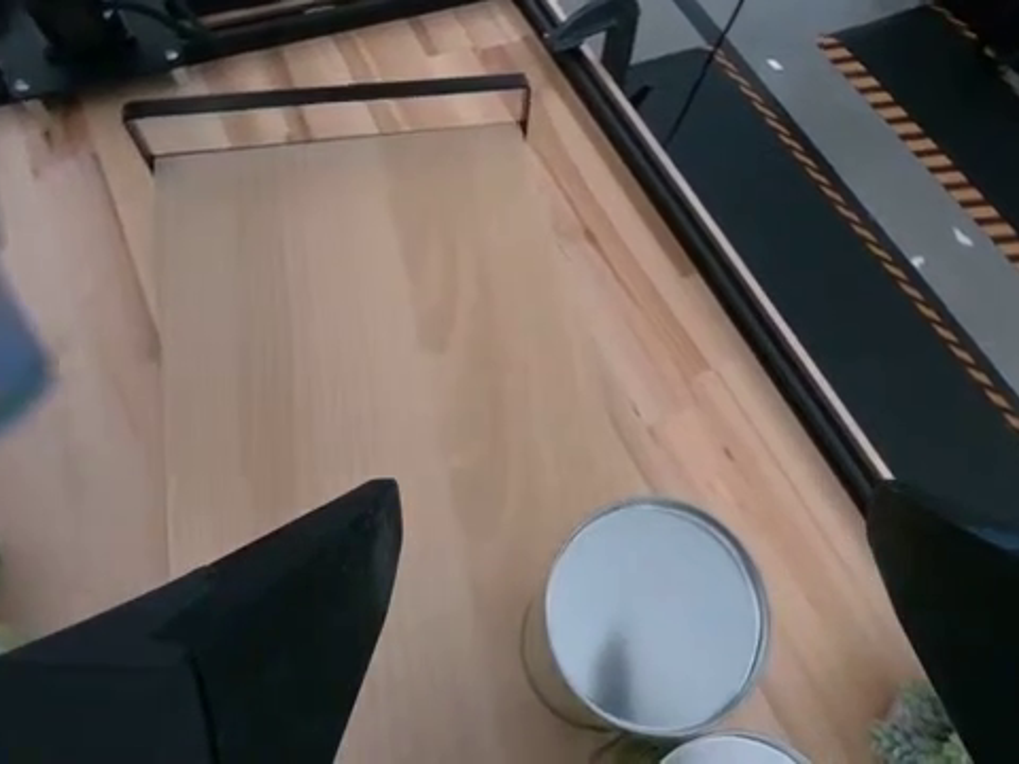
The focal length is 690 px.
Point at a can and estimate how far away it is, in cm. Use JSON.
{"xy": [644, 639], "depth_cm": 19.9}
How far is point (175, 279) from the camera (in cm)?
32.9
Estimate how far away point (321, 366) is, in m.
0.321
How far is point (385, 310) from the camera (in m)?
0.338
